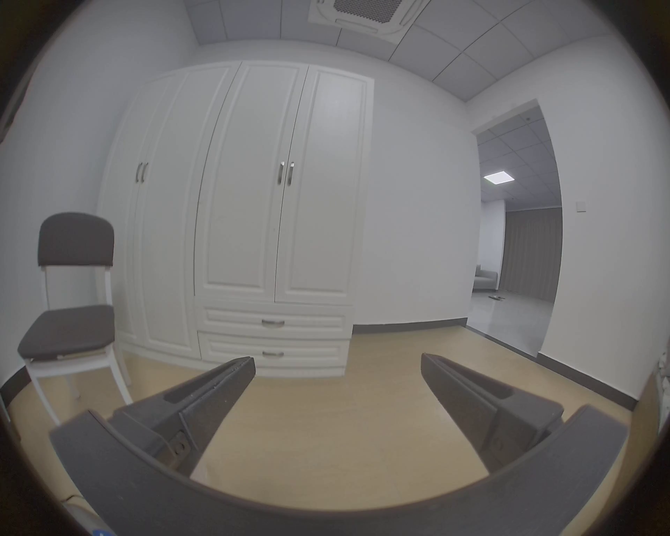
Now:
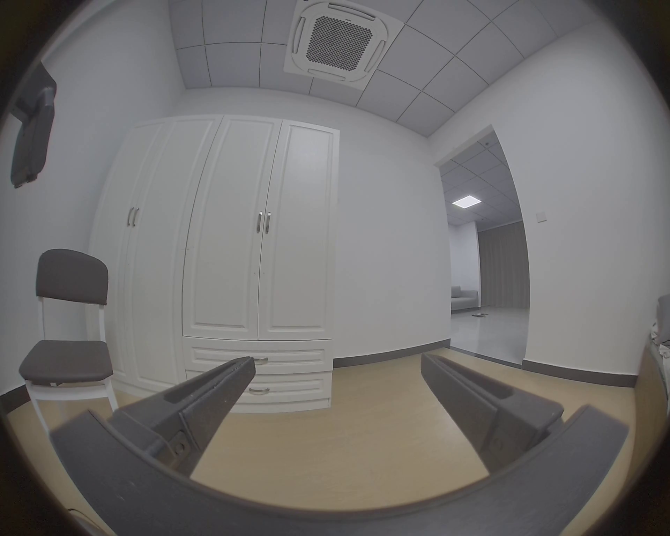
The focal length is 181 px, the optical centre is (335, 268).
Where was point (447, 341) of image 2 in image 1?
[464, 320]
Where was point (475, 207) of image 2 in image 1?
[507, 185]
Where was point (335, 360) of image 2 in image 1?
[354, 327]
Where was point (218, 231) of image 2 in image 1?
[234, 183]
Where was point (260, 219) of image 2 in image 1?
[282, 170]
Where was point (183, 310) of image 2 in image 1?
[196, 268]
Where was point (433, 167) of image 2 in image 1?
[470, 134]
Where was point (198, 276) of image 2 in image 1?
[212, 232]
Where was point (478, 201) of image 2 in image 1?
[512, 179]
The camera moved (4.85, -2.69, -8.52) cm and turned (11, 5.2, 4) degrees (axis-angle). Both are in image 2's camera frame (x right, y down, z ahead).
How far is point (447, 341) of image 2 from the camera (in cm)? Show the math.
Same point in image 1: (464, 320)
Lens distortion: too large to triangulate
Depth ≈ 195.2 cm
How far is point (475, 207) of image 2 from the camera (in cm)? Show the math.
Same point in image 1: (507, 185)
Lens distortion: too large to triangulate
Depth ≈ 415.9 cm
